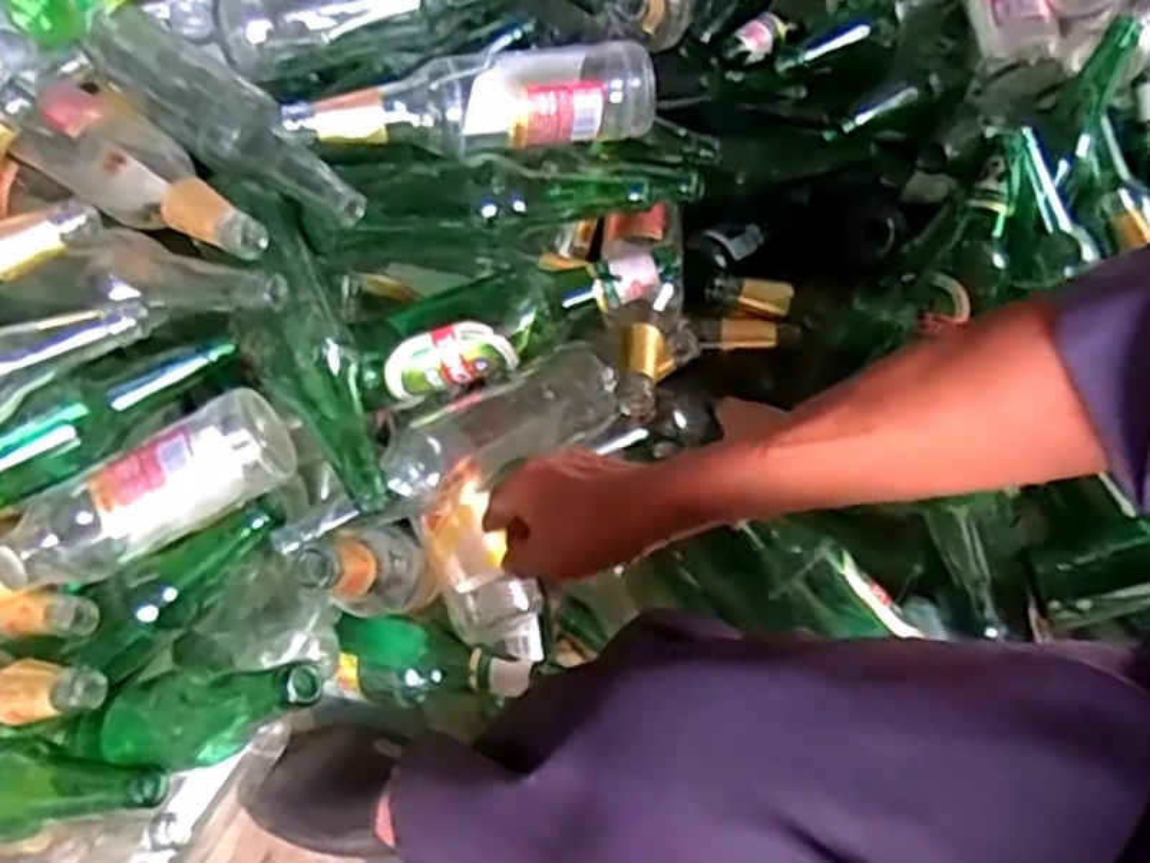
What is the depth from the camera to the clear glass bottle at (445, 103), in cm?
70.6
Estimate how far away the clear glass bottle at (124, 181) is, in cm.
68.5
